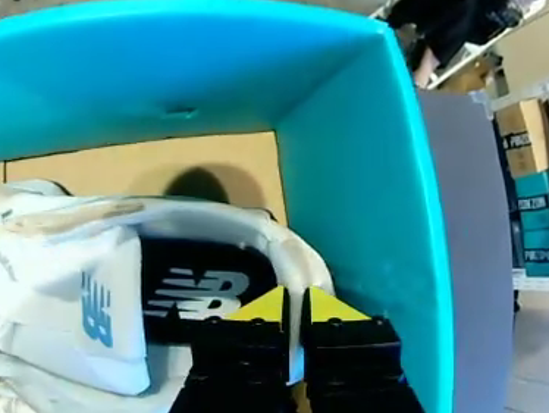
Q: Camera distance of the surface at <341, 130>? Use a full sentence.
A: From the lens, the surface at <341, 130> is about 14.3 centimetres away.
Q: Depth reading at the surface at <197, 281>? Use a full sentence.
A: From the viewpoint of this photo, the surface at <197, 281> is 16.7 centimetres away.
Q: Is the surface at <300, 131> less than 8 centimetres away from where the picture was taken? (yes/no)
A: no
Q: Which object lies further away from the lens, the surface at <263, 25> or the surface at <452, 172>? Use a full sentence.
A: Comparing how far the surface at <263, 25> and the surface at <452, 172> are from the camera, the farther is the surface at <452, 172>.
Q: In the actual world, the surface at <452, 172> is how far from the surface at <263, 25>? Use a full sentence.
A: The real-world distance between the surface at <452, 172> and the surface at <263, 25> is approximately 29.3 centimetres.
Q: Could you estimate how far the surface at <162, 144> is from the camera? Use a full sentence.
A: Looking through the camera, the surface at <162, 144> is about 20.1 centimetres away.
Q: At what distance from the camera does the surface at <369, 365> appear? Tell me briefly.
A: The surface at <369, 365> sits 7.4 centimetres from the camera.
